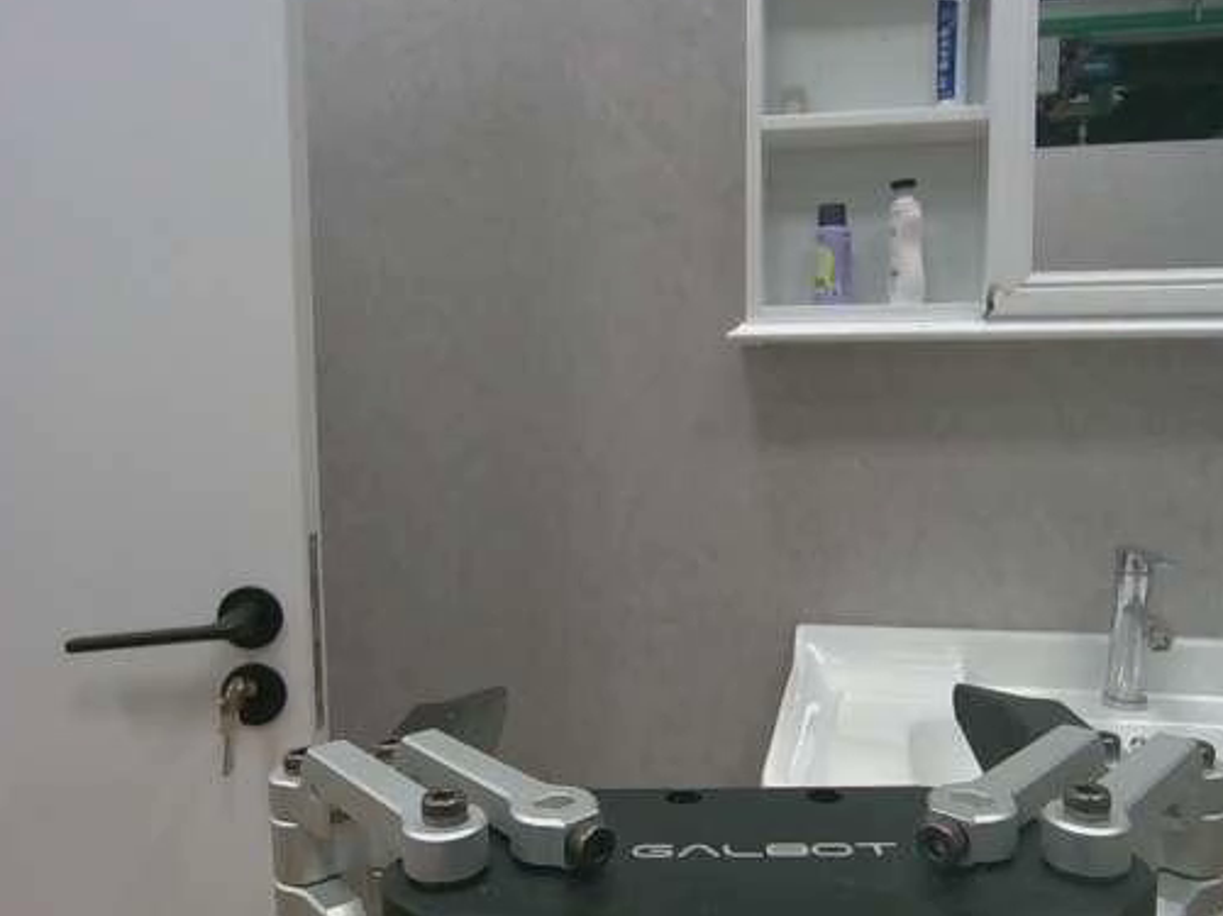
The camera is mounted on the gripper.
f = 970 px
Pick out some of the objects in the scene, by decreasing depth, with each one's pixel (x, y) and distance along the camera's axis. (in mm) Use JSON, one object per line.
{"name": "purple bottle", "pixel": [833, 238], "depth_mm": 1132}
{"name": "white bottle", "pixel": [906, 267], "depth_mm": 1125}
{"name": "silver faucet", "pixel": [1136, 628], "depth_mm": 1110}
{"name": "black door handle", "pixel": [250, 616], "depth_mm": 770}
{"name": "key", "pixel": [235, 694], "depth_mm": 767}

